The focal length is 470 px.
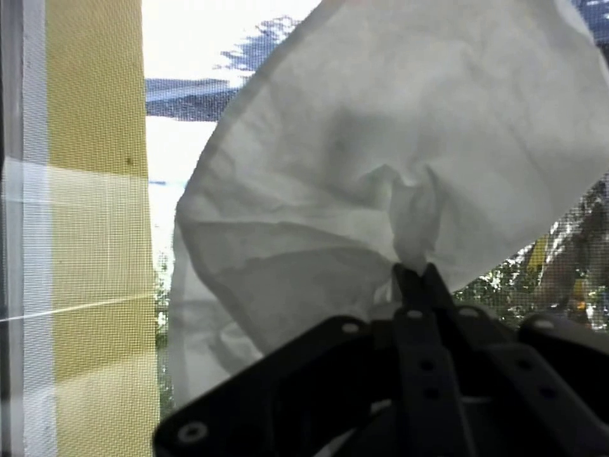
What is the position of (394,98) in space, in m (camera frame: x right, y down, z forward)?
(0.031, -0.044, 0.157)

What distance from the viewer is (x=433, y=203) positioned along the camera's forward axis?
15.9 centimetres

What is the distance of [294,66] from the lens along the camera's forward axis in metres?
0.162

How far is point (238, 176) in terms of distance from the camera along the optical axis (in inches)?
6.49

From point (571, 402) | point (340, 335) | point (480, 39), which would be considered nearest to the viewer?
point (571, 402)

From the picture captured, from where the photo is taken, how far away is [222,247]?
0.547 ft

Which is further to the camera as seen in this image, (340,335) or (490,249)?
(490,249)

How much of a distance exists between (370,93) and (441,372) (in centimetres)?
10.0

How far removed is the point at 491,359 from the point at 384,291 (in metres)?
0.069

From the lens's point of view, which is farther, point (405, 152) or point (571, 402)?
point (405, 152)

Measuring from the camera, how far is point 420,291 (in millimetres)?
140

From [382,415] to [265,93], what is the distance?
0.376 feet

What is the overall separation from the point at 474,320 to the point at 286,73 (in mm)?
102

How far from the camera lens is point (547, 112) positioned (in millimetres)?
156

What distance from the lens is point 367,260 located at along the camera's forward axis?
165 millimetres

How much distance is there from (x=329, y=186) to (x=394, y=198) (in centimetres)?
2.4

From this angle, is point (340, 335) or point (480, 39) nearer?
point (340, 335)

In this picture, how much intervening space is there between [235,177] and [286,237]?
0.090ft

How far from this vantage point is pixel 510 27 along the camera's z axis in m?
0.154

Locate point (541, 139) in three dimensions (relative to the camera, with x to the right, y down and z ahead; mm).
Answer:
(82, -31, 157)

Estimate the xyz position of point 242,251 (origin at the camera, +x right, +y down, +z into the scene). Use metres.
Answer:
(-0.022, 0.008, 0.167)

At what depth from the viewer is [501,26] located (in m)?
0.154

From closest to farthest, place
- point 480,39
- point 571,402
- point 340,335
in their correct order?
point 571,402
point 340,335
point 480,39
